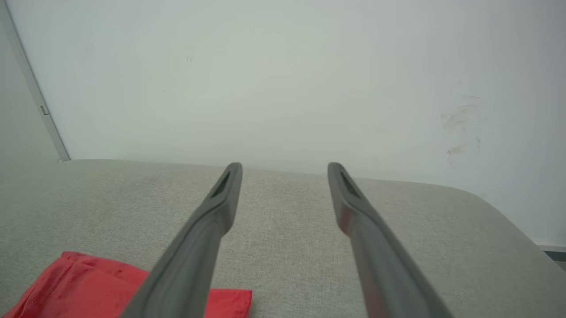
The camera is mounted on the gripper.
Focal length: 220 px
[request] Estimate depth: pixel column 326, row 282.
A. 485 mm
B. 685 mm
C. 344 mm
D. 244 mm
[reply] D.
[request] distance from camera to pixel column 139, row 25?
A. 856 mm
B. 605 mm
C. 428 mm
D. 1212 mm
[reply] B.
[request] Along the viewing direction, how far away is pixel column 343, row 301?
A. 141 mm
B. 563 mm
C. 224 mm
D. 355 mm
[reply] C.
